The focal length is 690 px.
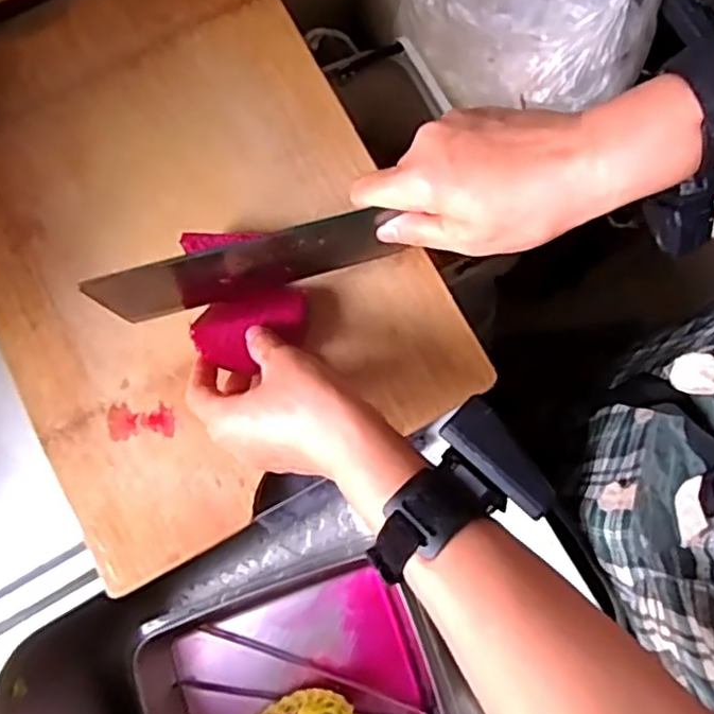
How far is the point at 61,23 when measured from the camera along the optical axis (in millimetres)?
563

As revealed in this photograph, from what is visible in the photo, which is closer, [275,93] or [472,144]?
[472,144]

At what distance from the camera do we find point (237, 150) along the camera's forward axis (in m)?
0.540

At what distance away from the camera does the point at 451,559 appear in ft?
1.096

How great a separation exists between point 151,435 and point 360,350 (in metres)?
0.164

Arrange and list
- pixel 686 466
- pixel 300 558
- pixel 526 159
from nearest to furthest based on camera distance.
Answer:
pixel 526 159 < pixel 686 466 < pixel 300 558

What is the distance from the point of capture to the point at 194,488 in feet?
1.677

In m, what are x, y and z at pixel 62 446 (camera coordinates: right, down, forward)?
(-0.212, 0.063, 0.523)

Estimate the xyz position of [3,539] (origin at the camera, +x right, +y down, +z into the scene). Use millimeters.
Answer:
(-262, 134, 546)

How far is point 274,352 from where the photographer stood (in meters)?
0.418

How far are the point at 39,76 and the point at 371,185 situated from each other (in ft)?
1.161

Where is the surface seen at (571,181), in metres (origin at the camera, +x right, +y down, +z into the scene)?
(0.105, -0.086, 0.324)

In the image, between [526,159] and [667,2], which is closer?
[526,159]

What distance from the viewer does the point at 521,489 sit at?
0.361 meters

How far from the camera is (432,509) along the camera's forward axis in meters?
0.343

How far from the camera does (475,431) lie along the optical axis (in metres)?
0.370

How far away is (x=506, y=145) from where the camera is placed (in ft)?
1.096

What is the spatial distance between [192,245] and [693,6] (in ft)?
1.552

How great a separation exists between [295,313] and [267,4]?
0.897 feet

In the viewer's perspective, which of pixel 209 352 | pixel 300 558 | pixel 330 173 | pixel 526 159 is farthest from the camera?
pixel 300 558

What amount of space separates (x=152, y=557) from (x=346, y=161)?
0.323m

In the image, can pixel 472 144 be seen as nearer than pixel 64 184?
Yes

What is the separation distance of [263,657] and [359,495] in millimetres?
411
